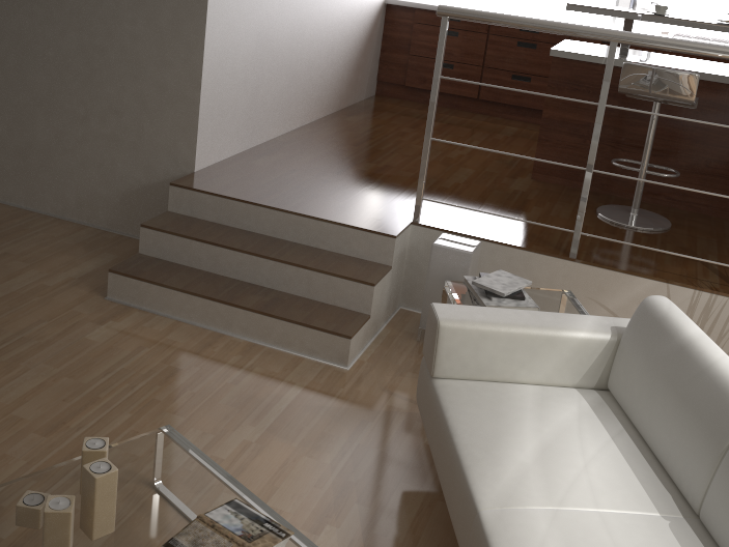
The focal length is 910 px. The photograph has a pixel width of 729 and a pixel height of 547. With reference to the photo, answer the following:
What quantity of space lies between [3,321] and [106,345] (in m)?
0.48

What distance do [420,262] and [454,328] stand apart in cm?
141

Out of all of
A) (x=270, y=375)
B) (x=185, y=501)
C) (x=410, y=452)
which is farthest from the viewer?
(x=270, y=375)

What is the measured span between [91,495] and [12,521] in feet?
0.80

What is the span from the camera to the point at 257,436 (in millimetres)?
3366

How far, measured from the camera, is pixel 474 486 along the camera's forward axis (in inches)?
102

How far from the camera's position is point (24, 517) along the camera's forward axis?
2.37 metres

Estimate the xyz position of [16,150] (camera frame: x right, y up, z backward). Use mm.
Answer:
(-1998, 699, -5094)

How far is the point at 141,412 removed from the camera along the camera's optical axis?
3.40m

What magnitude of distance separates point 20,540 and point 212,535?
1.56 ft

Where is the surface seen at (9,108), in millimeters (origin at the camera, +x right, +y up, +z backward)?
(-2016, 933, -5018)

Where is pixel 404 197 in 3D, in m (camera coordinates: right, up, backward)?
(0.21, 0.40, -4.79)

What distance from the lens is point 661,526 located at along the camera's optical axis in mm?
2506

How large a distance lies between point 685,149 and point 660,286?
1.34 meters

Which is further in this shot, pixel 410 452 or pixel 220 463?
pixel 410 452

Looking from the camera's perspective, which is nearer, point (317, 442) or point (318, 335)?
point (317, 442)

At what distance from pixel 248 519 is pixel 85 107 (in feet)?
10.1

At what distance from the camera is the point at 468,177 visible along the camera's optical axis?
5.32m

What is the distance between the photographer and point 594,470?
2.70 metres

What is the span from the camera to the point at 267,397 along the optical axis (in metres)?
3.62

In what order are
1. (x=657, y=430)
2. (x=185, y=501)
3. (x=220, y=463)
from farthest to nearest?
1. (x=220, y=463)
2. (x=657, y=430)
3. (x=185, y=501)

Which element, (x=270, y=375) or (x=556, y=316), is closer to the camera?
(x=556, y=316)

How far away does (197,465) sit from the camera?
8.94ft
